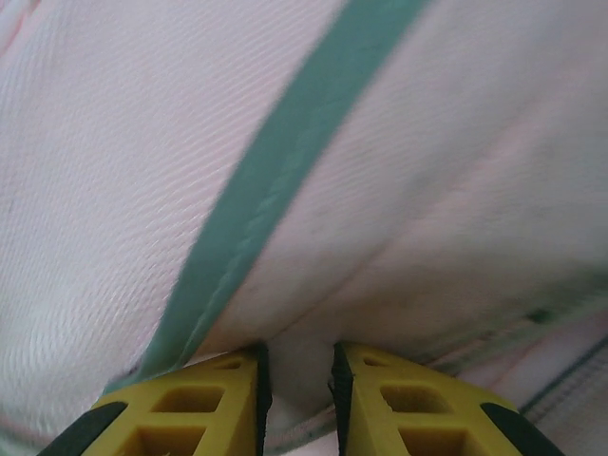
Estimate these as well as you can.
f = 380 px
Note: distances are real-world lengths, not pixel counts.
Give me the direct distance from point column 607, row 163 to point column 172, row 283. Just about 100 mm.
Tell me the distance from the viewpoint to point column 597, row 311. Point column 597, row 311 sits about 87 mm away.
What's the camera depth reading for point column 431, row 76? Depth: 77 mm.
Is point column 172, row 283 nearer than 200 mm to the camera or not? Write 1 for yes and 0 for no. 1
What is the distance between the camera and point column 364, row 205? Roughly 82 mm.
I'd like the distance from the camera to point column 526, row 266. Depth: 84 mm.
